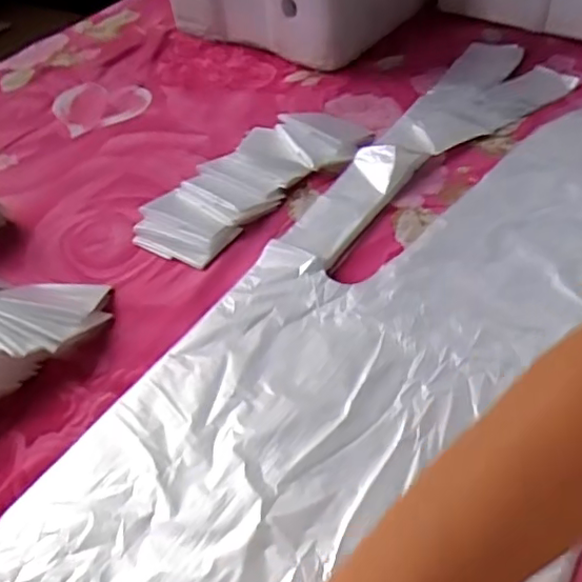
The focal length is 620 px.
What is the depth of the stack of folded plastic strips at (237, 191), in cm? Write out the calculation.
Endpoints: (154, 253), (339, 118)
Real size: about 22.3 cm
Apparent size = sqrt((339 - 154)^2 + (253 - 118)^2) = 229 px
Depth = focal length * real size / apparent size = 620 * 22.3 / 229 = 60.4 cm
